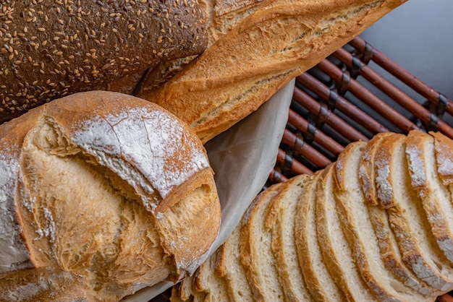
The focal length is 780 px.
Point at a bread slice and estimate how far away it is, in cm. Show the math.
Pixel: (383, 221)
Opposite edges: (365, 147), (414, 289)
Apparent span = sqrt((414 - 365)^2 + (289 - 147)^2) = 150 px
Actual span ≈ 11.0 cm
Distance from the camera = focal length * actual span / apparent span = 780 * 11.0 / 150 = 57.2 cm
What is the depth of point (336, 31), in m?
0.60
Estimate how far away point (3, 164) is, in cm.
49.2
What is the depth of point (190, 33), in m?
0.55
